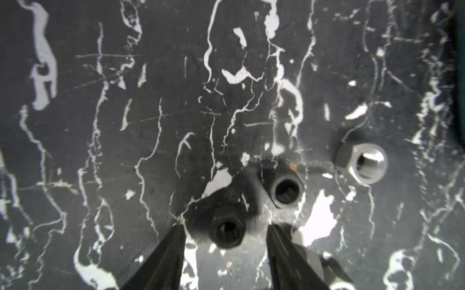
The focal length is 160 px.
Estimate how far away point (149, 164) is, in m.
0.099
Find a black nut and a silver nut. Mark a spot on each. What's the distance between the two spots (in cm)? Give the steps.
Black nut: pixel (228, 225), depth ≈ 10.4 cm
Silver nut: pixel (357, 156), depth ≈ 9.5 cm
Gap across the image ≈ 8.6 cm
Depth gap = 10.4 - 9.5 = 0.9 cm
Straight-line distance = sqrt(gap across the image^2 + depth gap^2) = sqrt(8.6^2 + 0.9^2) = 8.6 cm
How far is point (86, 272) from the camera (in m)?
0.105
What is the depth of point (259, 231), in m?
0.109
